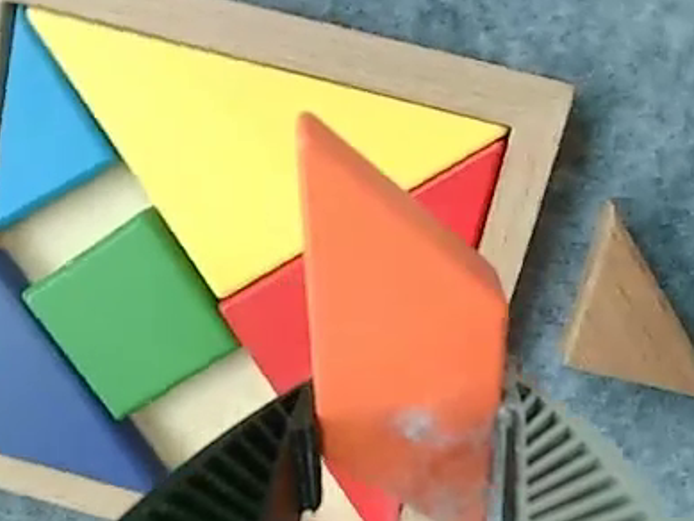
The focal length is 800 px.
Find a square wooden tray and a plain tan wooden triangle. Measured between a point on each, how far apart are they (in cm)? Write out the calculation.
Square wooden tray: at (275, 34), depth ≈ 15.2 cm
Plain tan wooden triangle: at (632, 329), depth ≈ 16.2 cm
Offset in the image plane ≈ 9.0 cm
Depth offset = 16.2 − 15.2 = 1.0 cm
Total distance = √(offset in the image plane² + depth offset²) = √(9.0² + 1.0²) = 9.1 cm
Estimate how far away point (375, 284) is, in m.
0.112
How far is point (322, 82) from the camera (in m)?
0.154
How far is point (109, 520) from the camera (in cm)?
20.1
